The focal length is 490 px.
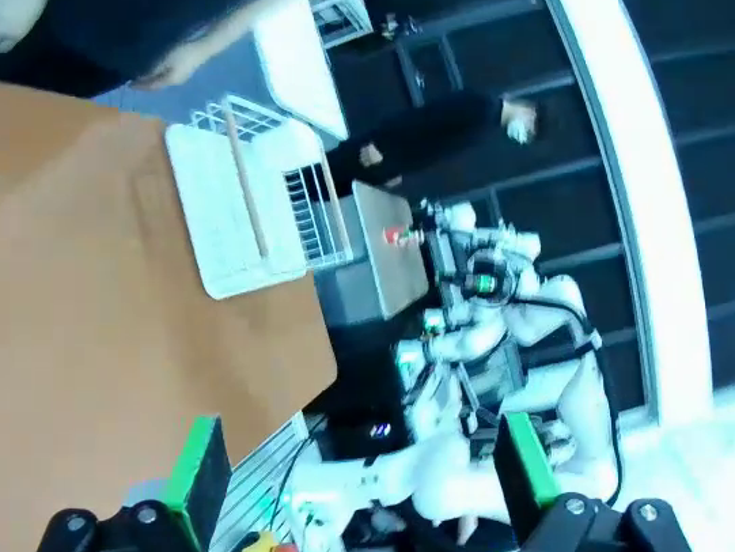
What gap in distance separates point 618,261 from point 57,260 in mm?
4977

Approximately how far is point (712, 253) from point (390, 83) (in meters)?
3.65

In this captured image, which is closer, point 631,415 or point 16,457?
point 16,457

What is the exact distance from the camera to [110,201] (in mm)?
615

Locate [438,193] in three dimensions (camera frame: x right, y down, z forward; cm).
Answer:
(72.3, -84.2, 497.9)

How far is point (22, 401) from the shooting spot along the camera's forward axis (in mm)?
410

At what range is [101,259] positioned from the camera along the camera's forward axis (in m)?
0.58

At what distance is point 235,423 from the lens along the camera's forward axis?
0.78m

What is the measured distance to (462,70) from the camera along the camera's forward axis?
4664 millimetres

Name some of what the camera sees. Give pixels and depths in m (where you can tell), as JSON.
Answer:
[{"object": "rack", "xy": [256, 214]}, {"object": "table", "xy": [45, 309], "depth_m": 0.472}]

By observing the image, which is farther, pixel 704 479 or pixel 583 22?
pixel 583 22

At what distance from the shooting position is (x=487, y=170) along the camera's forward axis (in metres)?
4.80

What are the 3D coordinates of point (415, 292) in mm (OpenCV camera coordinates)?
(257, 91, 2657)

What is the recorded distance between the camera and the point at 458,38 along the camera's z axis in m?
4.62

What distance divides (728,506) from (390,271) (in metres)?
3.12

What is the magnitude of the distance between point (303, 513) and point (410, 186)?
4344mm

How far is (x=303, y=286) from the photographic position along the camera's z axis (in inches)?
46.43

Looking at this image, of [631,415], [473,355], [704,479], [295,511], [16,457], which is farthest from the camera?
[631,415]
